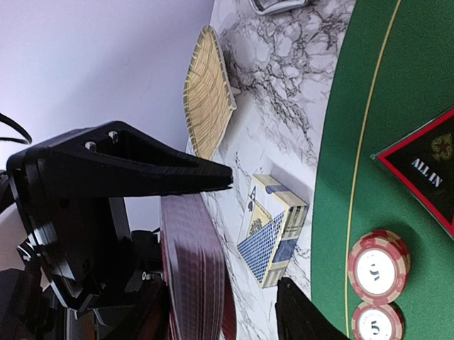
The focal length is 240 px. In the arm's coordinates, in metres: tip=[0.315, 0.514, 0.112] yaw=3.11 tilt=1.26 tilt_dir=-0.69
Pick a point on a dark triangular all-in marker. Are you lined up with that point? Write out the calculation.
Dark triangular all-in marker: pixel (420, 159)
Where the gripper would land, going straight down: (223, 291)
Error right in the picture ≈ 0.046 m
Error up in the picture ≈ 0.053 m
Picture right, in the arm's axes = (cos(yaw), sin(yaw)) = (cos(3.11), sin(3.11)) = (-1.000, 0.032)
Picture up, in the arm's axes = (-sin(yaw), cos(yaw)) = (-0.032, -1.000)
Move = error right · picture right + error up · picture up = 0.046 · (-1.000, 0.032) + 0.053 · (-0.032, -1.000) = (-0.048, -0.052) m
Goal = tip + move = (0.315, 0.514) + (-0.048, -0.052) = (0.267, 0.462) m
Distance to move = √((-0.048)² + (-0.052)²) = 0.071 m
Lined up (within 0.02 m)? 0.071 ≥ 0.02, so no
